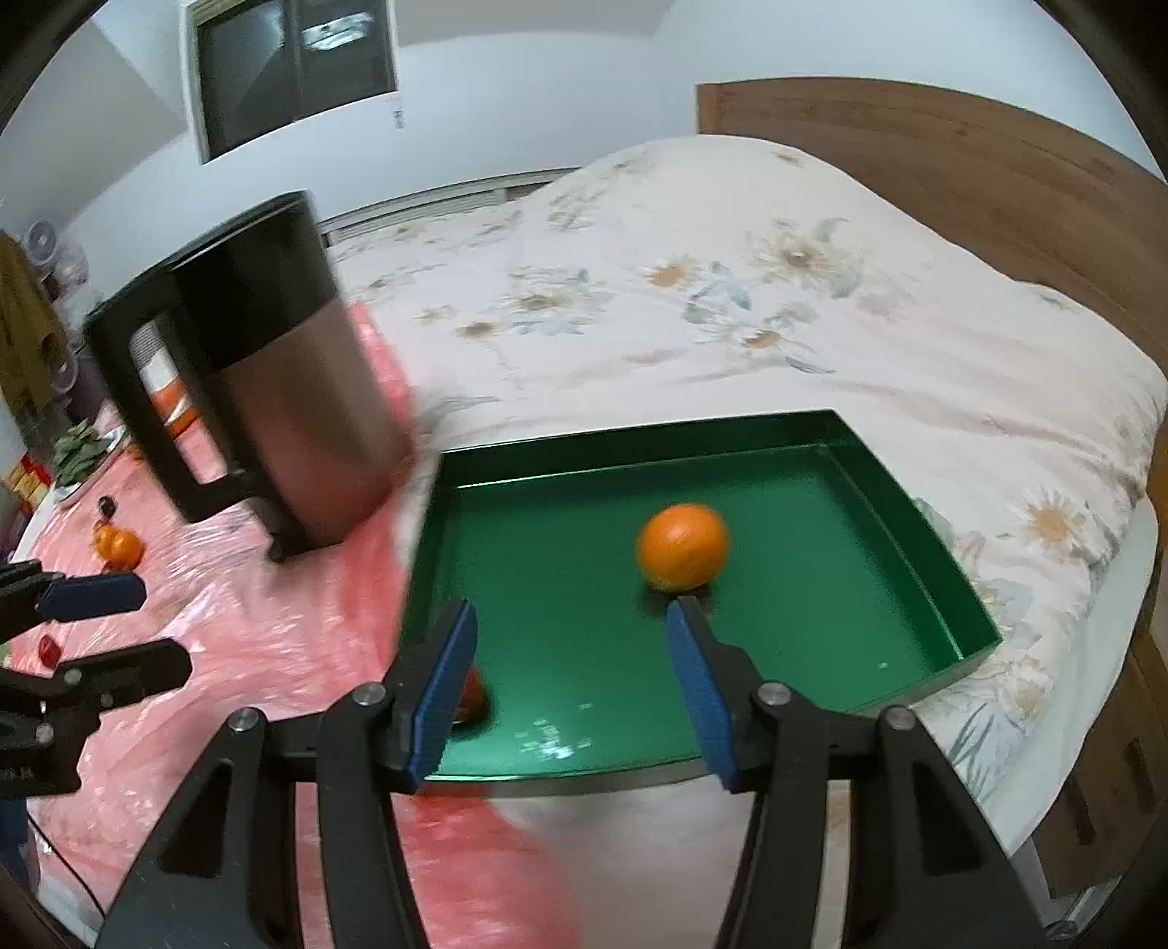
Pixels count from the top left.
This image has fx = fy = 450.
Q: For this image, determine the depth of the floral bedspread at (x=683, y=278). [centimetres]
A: 55 centimetres
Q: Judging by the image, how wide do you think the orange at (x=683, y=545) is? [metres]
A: 0.05 metres
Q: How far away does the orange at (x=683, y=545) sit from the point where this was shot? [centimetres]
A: 21 centimetres
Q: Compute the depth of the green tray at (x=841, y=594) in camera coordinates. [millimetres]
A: 219 millimetres
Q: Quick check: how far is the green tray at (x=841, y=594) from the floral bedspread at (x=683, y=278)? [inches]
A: 19 inches
